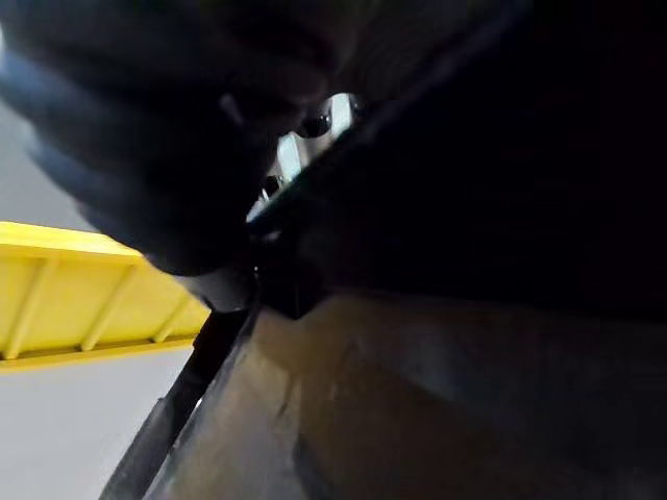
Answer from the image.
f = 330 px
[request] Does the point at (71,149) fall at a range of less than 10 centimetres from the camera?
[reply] yes
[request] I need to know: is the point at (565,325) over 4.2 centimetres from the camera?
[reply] yes
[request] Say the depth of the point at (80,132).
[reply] 6.4 centimetres
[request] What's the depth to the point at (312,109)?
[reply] 6.7 centimetres
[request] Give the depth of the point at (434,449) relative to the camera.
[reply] 6.6 centimetres
